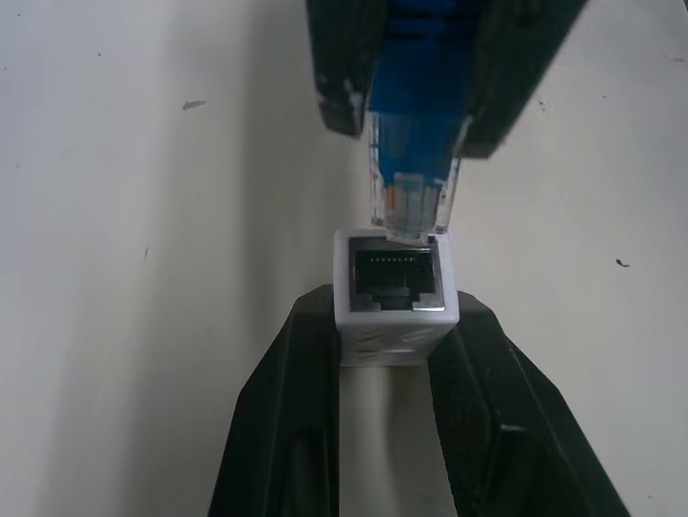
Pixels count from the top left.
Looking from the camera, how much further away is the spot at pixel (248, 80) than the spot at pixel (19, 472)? 0.040 m
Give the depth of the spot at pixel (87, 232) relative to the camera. 0.107 m
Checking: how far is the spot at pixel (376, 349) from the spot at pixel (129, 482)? 0.058 m
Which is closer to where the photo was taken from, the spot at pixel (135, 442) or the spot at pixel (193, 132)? the spot at pixel (135, 442)
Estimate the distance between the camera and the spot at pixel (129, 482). 0.087 m
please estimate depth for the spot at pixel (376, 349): 0.084 m
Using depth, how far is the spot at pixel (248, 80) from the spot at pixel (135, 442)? 0.100 m
